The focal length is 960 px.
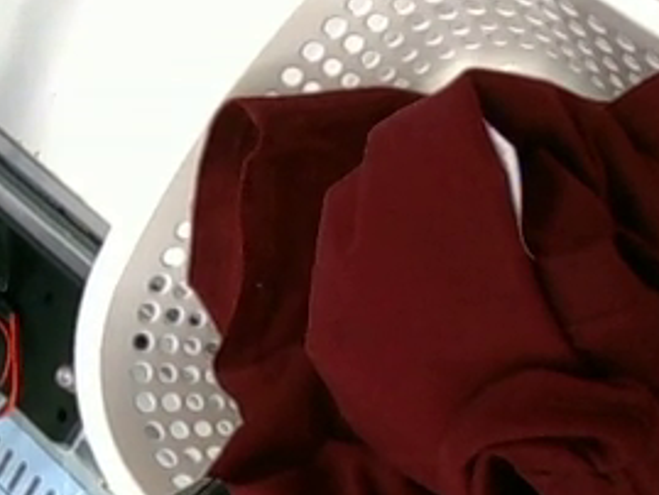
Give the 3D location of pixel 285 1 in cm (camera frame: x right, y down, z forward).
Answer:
(-1.4, -8.2, 34.2)

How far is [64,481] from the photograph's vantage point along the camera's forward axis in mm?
472

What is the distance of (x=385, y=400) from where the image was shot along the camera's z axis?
0.964ft

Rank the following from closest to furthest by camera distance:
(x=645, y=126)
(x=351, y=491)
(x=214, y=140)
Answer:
(x=645, y=126)
(x=351, y=491)
(x=214, y=140)

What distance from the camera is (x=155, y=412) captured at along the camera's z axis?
0.372m

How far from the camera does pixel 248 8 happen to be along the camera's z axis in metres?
0.460

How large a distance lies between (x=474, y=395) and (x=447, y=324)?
0.072 ft

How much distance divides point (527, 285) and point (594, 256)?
1.9 cm

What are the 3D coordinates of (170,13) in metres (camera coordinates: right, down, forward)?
(-0.073, -0.108, 0.483)

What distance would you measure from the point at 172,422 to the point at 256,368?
40 millimetres

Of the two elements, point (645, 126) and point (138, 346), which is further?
point (138, 346)

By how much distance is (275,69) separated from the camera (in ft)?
1.152

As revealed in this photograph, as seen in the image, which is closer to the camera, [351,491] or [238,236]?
[351,491]

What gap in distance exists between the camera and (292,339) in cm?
38.1

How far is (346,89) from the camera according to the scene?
364 mm

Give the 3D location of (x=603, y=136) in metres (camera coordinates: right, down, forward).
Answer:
(0.078, -0.032, 0.270)

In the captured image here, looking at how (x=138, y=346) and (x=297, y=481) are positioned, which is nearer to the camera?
(x=297, y=481)

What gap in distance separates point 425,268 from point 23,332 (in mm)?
284

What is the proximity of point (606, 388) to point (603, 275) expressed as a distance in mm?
30

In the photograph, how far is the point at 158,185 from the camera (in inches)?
14.12

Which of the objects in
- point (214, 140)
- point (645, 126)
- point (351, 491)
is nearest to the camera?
point (645, 126)

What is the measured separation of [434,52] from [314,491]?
0.172 meters

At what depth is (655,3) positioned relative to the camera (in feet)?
0.914
